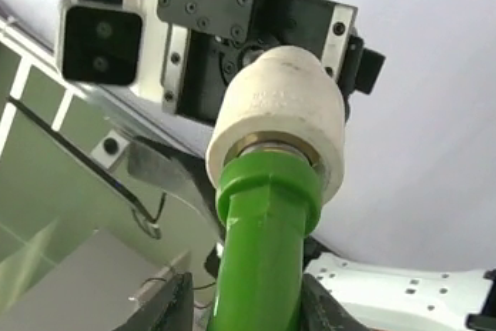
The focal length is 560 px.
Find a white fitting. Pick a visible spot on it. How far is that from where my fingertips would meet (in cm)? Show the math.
Where the fingertips would meet: pixel (243, 286), depth ≈ 14.9 cm
White fitting: pixel (284, 94), depth ≈ 15.4 cm
Forward = object depth - fingertip depth = 15.4 - 14.9 = 0.5 cm
Right of the fingertips ≈ 1.1 cm
Down from the fingertips ≈ -5.2 cm
Distance = sqrt(forward^2 + right^2 + down^2) = sqrt(0.5^2 + 1.1^2 + (-5.2)^2) = 5.3 cm
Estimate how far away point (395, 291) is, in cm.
49.4
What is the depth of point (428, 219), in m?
0.763
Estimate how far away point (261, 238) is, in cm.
12.4
